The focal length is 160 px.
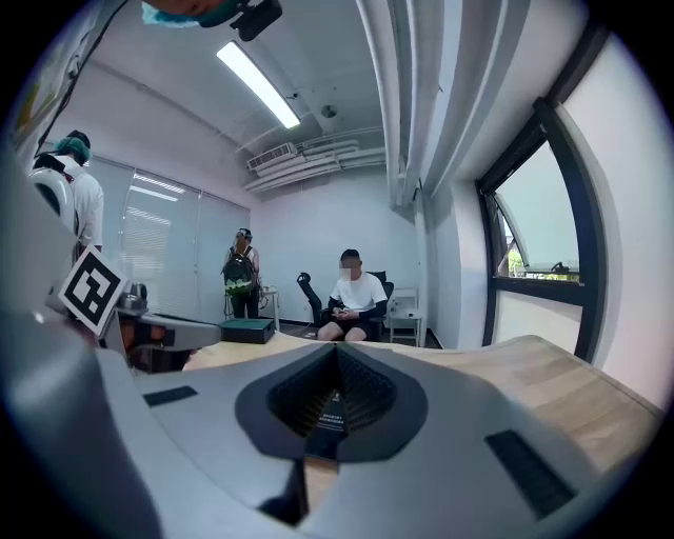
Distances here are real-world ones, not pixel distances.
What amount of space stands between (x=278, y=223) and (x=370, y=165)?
1971 mm

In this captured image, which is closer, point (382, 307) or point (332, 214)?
point (382, 307)

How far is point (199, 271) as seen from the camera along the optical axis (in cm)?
207.0

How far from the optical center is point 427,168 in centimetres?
133.4

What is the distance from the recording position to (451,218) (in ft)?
3.983

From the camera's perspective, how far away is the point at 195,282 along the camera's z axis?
6.572 ft

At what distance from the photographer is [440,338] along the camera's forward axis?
1.577m

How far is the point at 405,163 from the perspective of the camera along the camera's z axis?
192.9 cm

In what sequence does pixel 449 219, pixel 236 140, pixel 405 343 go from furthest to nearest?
pixel 236 140, pixel 405 343, pixel 449 219

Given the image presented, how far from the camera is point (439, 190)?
1.405 m

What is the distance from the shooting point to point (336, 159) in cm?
210.2

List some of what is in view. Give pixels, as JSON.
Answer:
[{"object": "phone", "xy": [332, 419]}]

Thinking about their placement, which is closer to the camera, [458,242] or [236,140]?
[458,242]

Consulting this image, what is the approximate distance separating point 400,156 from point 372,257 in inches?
61.73

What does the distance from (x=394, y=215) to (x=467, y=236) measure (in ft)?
4.393

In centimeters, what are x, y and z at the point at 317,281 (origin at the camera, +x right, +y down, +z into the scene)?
(-32.6, 24.8, 265.6)

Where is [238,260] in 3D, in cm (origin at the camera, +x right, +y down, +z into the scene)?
(-107.0, -6.9, 157.7)

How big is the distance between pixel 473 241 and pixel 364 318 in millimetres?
1097
